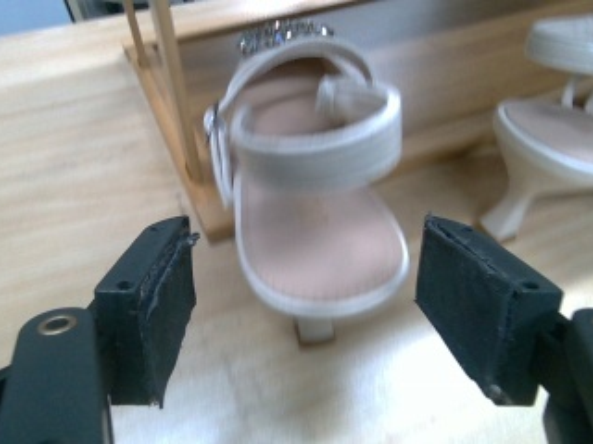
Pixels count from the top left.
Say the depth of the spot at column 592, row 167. 14.9 centimeters
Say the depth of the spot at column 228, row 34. 33.9 centimeters
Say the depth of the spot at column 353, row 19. 35.8 centimeters
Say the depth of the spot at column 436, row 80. 30.0 centimeters
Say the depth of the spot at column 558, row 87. 29.6 centimeters
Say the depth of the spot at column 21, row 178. 22.8 centimeters
